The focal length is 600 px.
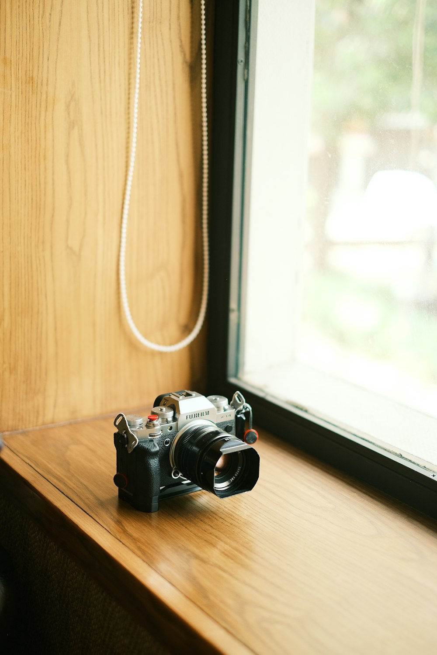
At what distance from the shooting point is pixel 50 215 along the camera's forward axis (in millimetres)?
1074

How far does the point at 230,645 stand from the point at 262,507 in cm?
31

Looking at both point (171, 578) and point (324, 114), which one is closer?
point (171, 578)

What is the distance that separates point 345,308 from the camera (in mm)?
1200

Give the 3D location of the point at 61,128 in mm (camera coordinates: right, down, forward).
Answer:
(-275, -350, 1054)

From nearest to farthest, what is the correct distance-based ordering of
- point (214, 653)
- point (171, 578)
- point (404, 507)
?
1. point (214, 653)
2. point (171, 578)
3. point (404, 507)

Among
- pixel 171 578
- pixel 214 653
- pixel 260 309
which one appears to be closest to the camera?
pixel 214 653

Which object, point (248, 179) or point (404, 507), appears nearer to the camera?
point (404, 507)

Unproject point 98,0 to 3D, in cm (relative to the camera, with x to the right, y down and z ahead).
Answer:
(-21, -57, 105)

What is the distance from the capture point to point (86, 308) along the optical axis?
1149 millimetres

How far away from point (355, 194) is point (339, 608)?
709mm

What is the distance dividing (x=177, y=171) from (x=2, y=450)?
2.06 feet

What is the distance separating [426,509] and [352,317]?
41 centimetres

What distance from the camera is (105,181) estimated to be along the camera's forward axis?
3.67 ft

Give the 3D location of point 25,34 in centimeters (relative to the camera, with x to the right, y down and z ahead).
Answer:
(-32, -48, 99)

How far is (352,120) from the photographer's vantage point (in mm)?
1089

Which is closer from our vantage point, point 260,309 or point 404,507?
point 404,507

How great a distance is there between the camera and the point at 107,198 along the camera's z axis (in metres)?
1.13

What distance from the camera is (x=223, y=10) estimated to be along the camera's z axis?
117cm

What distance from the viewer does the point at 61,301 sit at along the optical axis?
3.67ft

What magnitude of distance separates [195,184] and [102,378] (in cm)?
44

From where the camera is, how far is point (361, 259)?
1126 mm

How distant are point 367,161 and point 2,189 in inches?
25.0
